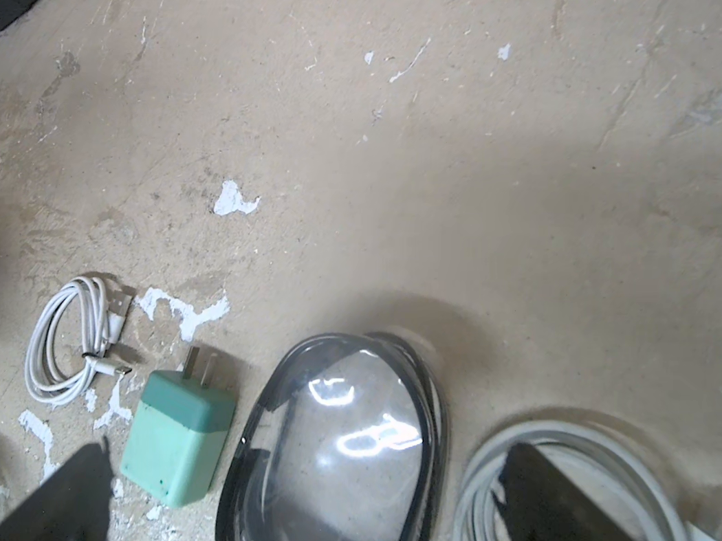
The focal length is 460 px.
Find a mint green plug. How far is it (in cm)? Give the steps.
Position in the image: (184, 413)
Edges: (132, 425), (219, 454)
Span in pixels = √((219 - 132)² + (454 - 425)²) = 92 px
Actual span ≈ 4.4 cm
Distance from the camera = focal length × actual span / span in pixels = 460 × 4.4 / 92 = 22.0 cm
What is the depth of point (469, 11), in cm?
24.8
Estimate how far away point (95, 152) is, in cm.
34.0
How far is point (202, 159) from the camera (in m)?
0.294
